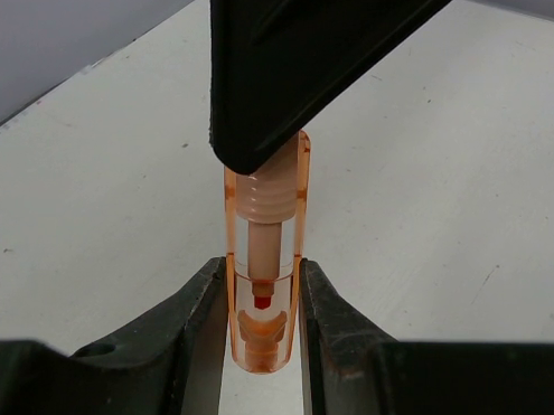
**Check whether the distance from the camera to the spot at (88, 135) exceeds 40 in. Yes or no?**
no

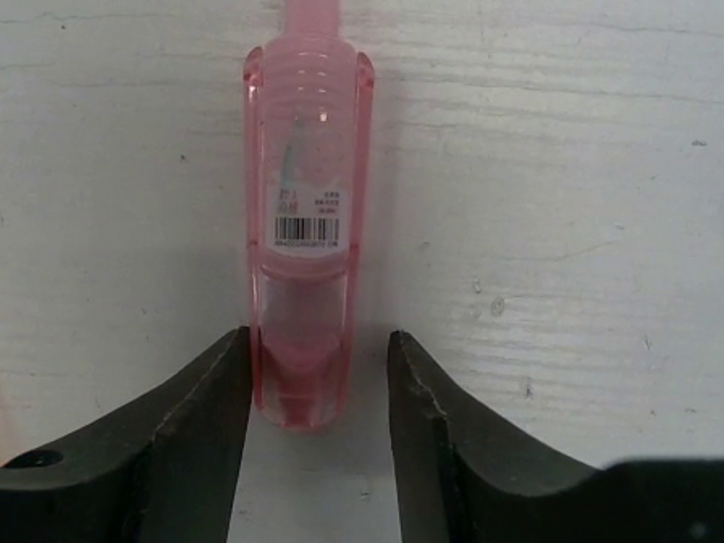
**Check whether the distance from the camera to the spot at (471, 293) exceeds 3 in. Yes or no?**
yes

